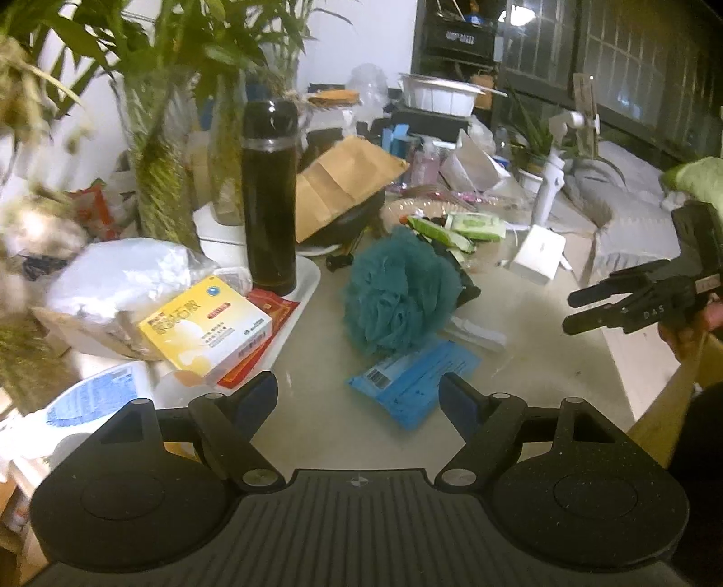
From the camera's view, to reach the cardboard box at (209,327), which way must the blue loofah travel horizontally?
1. right
2. left
2
Based on the image, is the blue loofah more than 0.049m across?
1. No
2. Yes
2
